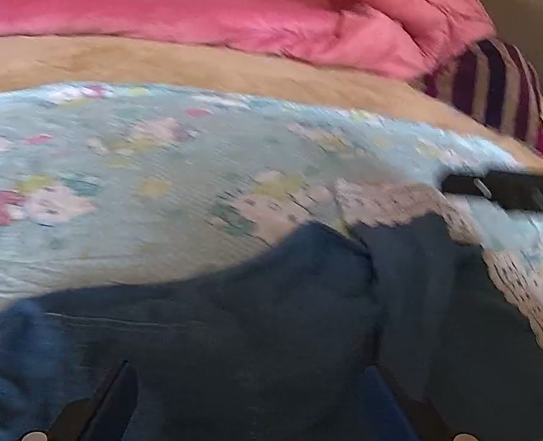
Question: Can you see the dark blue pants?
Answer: Yes

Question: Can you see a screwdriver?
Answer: No

